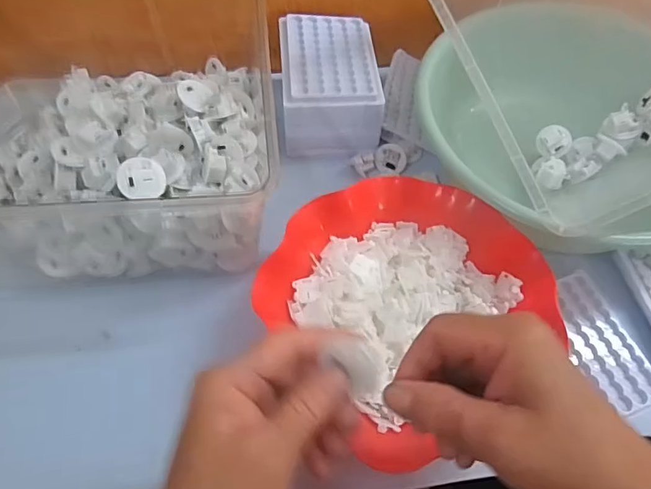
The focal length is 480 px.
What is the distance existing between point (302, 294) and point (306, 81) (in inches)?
8.35

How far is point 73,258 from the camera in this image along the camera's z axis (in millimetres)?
393

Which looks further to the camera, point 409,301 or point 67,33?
point 67,33

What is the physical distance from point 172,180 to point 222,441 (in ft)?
0.735

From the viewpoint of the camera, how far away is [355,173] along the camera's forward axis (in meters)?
0.511

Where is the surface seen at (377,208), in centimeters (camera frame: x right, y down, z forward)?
(4.6, -3.2, 41.6)

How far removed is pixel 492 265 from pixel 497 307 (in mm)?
39

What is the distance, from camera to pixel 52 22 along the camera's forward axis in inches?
21.11

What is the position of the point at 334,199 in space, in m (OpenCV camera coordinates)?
(0.009, -0.039, 0.410)

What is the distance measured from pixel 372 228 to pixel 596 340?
215 millimetres

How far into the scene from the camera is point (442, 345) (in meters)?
0.224

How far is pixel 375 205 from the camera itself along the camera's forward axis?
1.365 ft

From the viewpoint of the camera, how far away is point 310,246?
40.1cm

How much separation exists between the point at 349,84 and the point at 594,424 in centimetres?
36.4

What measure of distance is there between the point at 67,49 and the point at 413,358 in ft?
1.780

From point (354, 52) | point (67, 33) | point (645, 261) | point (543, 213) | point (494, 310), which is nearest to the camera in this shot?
point (543, 213)

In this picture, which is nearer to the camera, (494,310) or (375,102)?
(494,310)

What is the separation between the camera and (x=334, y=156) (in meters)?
0.513

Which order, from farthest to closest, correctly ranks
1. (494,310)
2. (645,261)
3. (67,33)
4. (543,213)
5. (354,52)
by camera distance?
(67,33) > (354,52) > (645,261) > (494,310) > (543,213)

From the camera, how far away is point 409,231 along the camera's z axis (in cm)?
42.8

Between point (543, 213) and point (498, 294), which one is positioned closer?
point (543, 213)

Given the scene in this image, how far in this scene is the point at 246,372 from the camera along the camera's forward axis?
0.753 feet

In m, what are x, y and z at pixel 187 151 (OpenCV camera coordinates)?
(-0.110, -0.076, 0.394)
